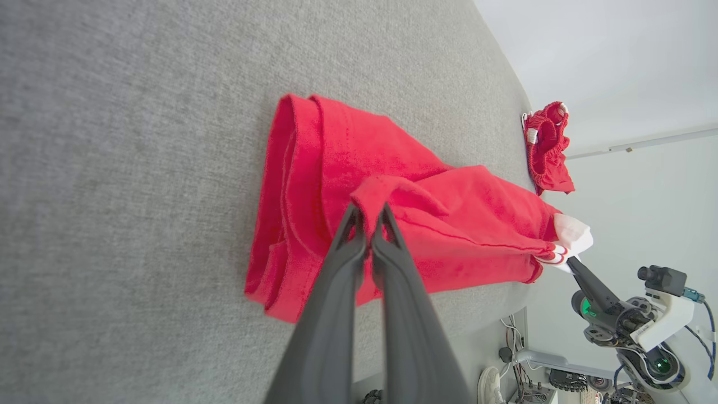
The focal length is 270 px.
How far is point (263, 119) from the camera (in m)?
0.119
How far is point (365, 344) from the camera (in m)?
0.176
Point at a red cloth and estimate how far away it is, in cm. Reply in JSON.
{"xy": [345, 157], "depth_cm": 11.9}
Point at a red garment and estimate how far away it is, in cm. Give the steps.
Location: (544, 125)
Opposite edges: (544, 107), (552, 190)
Size in the image = √((552 − 544)² + (190 − 107)²) = 83 px
True size ≈ 14.2 cm
Depth = focal length × true size ÷ size in the image = 270 × 14.2 ÷ 83 = 46.2 cm
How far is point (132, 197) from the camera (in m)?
0.087
